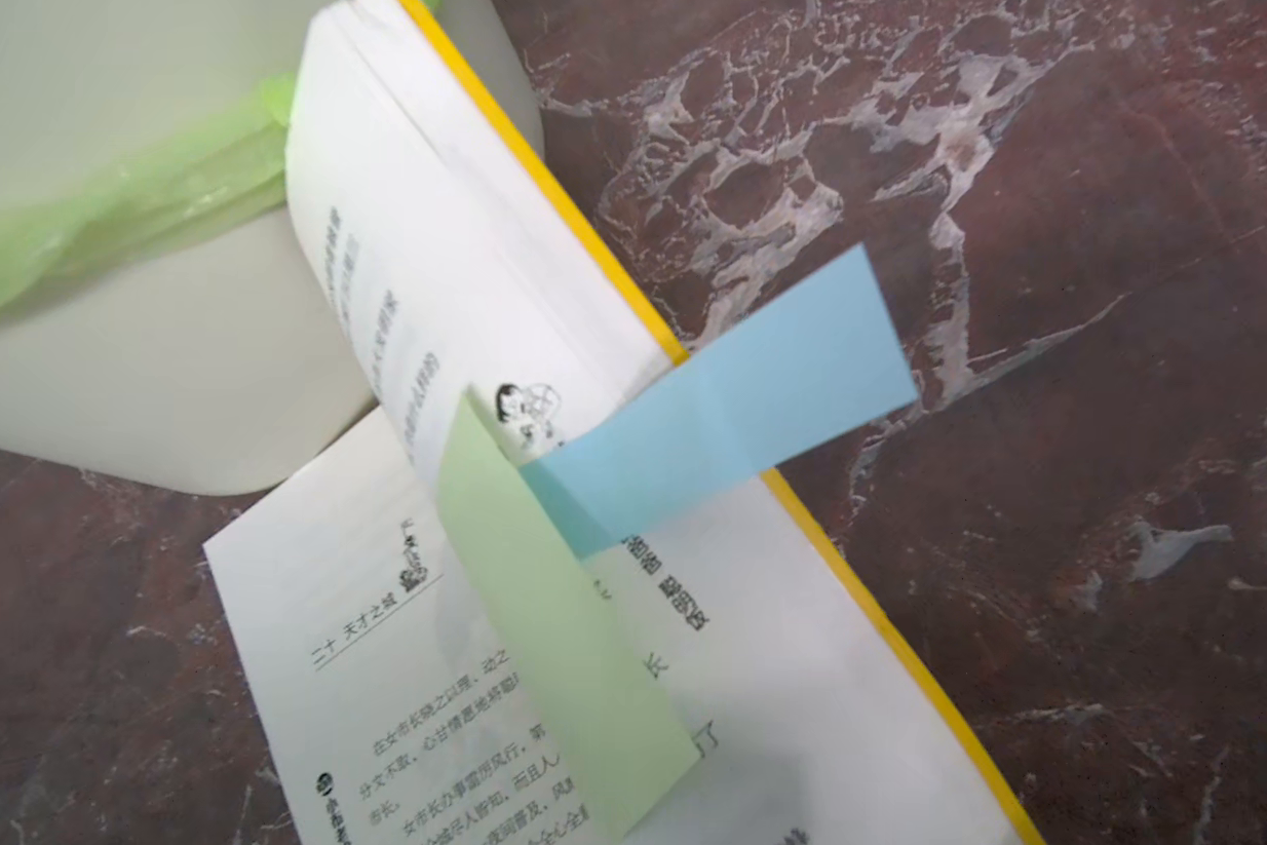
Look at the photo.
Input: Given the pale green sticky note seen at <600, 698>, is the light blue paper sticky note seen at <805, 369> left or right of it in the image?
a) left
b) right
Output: b)
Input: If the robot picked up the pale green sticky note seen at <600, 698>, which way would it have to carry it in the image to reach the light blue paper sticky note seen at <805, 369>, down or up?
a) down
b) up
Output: b)
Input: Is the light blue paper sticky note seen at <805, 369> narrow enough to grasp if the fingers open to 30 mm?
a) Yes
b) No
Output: a)
